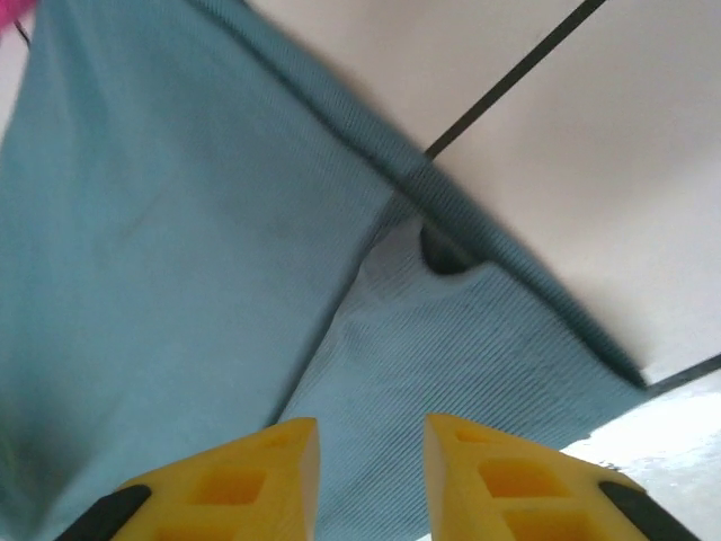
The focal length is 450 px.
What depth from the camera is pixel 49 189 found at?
23.9cm

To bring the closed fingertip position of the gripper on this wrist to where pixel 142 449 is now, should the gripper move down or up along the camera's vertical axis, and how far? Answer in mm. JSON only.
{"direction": "down", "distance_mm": 65}

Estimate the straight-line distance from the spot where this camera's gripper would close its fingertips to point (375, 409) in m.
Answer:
0.087

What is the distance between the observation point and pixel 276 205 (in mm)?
177

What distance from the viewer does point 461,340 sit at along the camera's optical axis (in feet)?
0.512

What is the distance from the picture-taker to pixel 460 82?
137 mm

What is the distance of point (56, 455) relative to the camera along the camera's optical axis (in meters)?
0.299

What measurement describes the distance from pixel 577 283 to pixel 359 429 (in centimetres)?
10.2

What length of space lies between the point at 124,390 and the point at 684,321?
0.859 ft

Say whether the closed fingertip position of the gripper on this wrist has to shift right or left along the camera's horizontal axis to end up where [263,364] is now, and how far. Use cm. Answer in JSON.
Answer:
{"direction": "left", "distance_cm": 4.5}

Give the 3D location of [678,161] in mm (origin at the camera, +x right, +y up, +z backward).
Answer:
(86, 30, -118)

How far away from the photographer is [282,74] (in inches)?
6.44

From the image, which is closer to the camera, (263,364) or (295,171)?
(295,171)

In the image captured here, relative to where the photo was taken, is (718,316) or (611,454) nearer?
(718,316)

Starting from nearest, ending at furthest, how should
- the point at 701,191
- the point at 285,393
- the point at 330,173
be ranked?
the point at 701,191 < the point at 330,173 < the point at 285,393

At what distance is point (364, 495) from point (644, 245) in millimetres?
145

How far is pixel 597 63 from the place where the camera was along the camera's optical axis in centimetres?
12.1

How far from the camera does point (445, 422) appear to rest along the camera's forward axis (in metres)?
0.084

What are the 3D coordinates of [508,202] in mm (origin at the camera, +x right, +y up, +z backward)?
(47, 23, -139)

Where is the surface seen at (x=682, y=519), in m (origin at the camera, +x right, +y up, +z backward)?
(0.100, -0.076, -0.137)

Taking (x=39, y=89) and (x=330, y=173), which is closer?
(x=330, y=173)

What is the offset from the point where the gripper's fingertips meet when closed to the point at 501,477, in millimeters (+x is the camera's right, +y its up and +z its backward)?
(21, 2, 23)

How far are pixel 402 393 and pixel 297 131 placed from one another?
0.350 feet

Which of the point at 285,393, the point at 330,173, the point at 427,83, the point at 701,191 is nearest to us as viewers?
the point at 701,191

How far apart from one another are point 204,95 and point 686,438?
208mm

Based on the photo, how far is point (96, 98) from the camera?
207mm
